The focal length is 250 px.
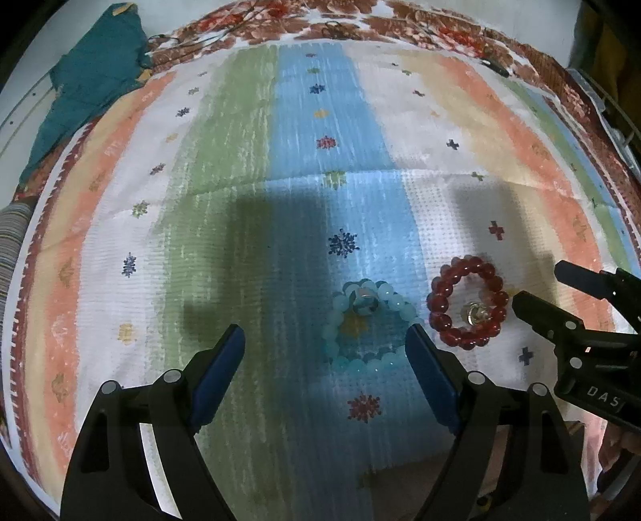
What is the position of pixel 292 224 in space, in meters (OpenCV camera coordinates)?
(-0.025, -0.030, 0.186)

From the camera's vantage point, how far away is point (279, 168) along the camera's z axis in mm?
208

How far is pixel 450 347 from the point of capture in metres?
0.152

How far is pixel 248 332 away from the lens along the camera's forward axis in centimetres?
15.4

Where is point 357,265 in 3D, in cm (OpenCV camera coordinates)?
(2.3, 0.1, 17.4)

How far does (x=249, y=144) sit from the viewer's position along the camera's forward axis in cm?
22.1

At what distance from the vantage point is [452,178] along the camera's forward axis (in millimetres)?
202

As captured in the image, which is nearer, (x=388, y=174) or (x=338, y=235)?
(x=338, y=235)

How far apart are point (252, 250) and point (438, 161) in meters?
0.195

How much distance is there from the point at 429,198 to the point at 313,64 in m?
0.298

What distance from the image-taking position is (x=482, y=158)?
0.218 metres

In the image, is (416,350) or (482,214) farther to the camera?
(482,214)

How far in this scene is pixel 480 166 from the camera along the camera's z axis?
0.699 feet

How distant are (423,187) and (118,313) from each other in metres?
0.288

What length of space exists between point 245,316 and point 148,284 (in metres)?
0.092

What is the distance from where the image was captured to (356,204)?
0.630ft

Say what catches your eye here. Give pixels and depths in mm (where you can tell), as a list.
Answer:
- small ring (363, 302)
- striped cloth (304, 132): 227 mm
- dark red bead bracelet (436, 299)
- shiny ring (474, 315)
- floral sheet (440, 28)
- teal cloth (92, 88)

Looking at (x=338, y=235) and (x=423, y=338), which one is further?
(x=338, y=235)
